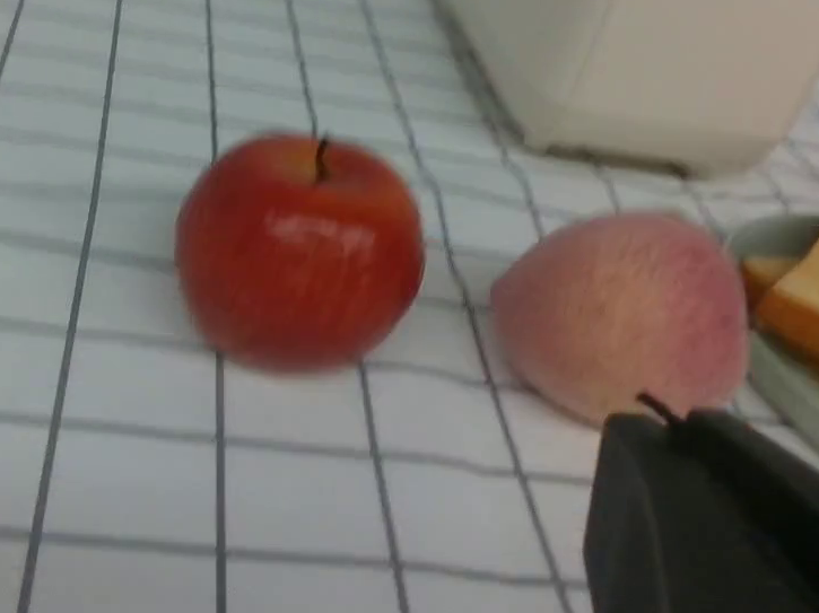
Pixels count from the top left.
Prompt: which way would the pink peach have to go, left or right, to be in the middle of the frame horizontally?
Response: left

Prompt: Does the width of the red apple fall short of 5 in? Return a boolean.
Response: True

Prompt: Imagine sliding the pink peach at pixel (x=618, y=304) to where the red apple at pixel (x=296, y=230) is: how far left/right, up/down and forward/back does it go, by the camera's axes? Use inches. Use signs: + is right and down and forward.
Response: [-4, -1, -1]

